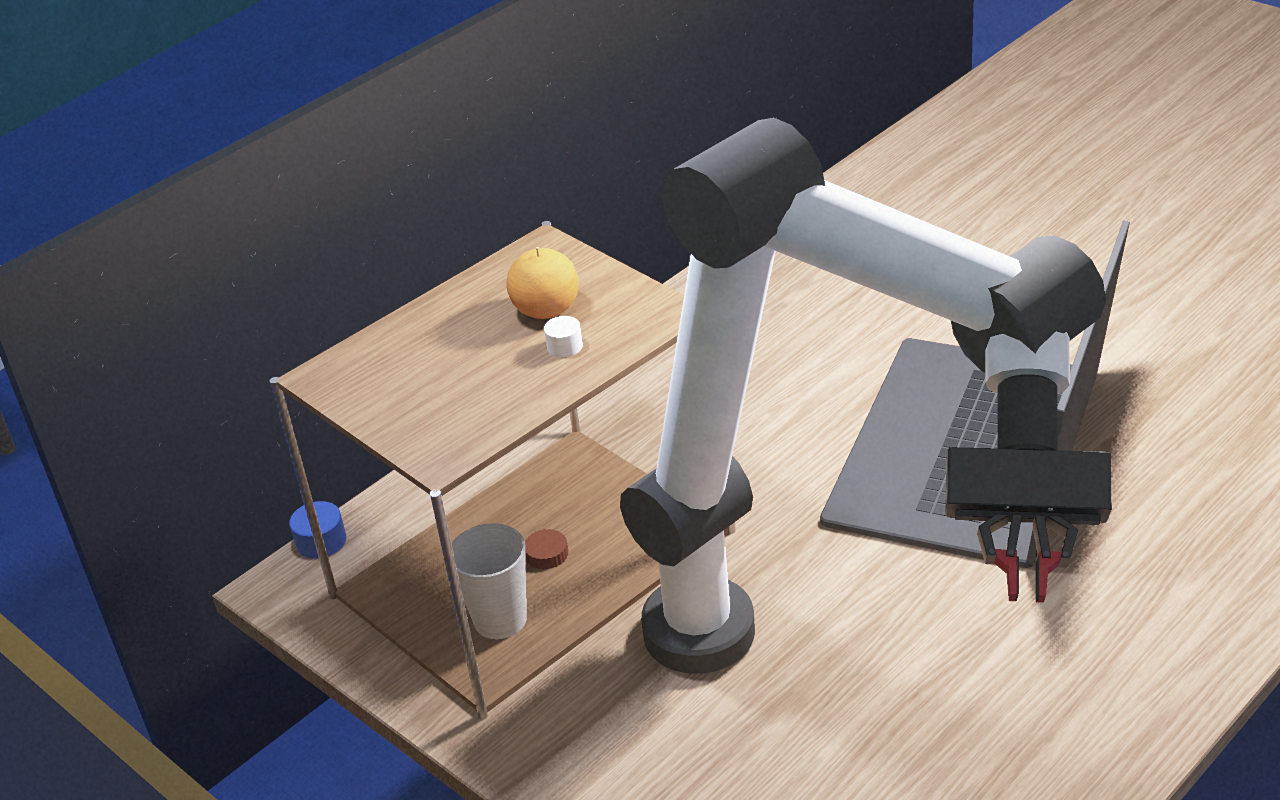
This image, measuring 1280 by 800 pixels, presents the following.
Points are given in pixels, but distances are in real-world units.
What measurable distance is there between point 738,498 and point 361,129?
33.26 inches

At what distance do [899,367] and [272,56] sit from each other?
2629mm

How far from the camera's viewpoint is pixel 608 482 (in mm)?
2066

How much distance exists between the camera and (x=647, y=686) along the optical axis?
182.5cm

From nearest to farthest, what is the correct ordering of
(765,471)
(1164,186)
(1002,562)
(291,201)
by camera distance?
(1002,562), (765,471), (291,201), (1164,186)

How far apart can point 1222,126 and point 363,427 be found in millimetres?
1465

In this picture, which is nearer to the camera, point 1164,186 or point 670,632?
point 670,632

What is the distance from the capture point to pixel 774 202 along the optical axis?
1.405 m

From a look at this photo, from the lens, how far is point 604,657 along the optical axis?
1.862 metres

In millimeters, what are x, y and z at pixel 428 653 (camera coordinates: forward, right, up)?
(1877, -223, -268)

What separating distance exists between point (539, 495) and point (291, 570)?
294 mm

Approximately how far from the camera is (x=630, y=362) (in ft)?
5.748

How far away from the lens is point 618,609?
1.904 m

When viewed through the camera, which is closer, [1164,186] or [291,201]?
[291,201]

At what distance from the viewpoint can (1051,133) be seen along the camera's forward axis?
8.521 feet

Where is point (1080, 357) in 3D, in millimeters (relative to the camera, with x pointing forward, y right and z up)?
(1821, 451, 44)

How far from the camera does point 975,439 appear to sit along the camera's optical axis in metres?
2.061
